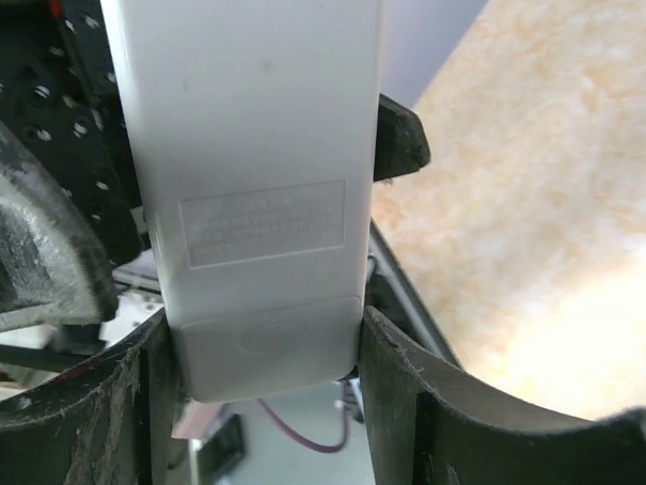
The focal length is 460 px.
Input: How far is pixel (617, 206) to pixel (586, 251) in cm? Just the number.
Output: 4.1
Input: What is the distance between the camera and pixel (296, 196) in cm? Just the number.
Output: 10.3
Input: I need the depth offset of pixel (617, 206) relative to pixel (111, 432), please. Answer in cm. Just the number.
Output: 31.3
Input: Measure how far pixel (617, 29) and pixel (523, 374) are from each other. Answer in cm. Just the number.
Output: 31.4
Input: Determine the distance from pixel (111, 432) to pixel (456, 60). Answer in cm. Just the number.
Output: 60.7
Input: For this image, is pixel (617, 29) less than 20 cm away from the camera? Yes or no?
Output: no
